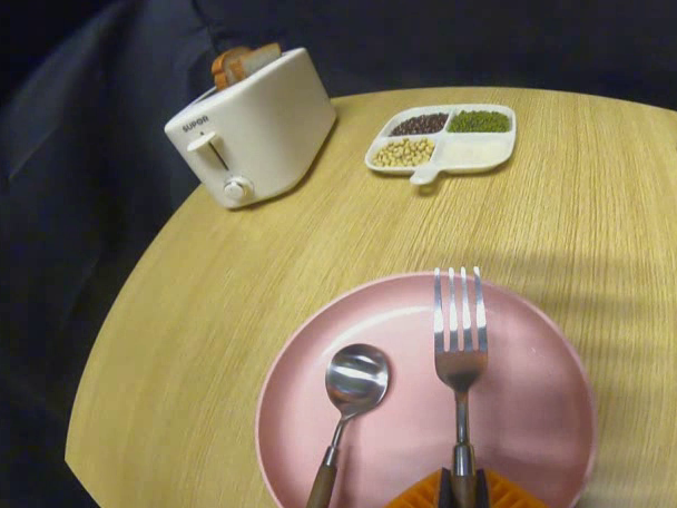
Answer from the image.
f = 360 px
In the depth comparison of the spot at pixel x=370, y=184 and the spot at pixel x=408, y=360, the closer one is the spot at pixel x=408, y=360.
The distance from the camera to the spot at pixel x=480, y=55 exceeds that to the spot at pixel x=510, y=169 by 0.21 m.
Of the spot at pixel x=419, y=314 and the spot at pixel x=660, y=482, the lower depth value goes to the spot at pixel x=660, y=482.
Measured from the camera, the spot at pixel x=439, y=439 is 0.19 m away.
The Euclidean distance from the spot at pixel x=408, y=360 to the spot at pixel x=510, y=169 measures 0.25 m.
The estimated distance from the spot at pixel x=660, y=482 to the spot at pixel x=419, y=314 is 0.21 m.
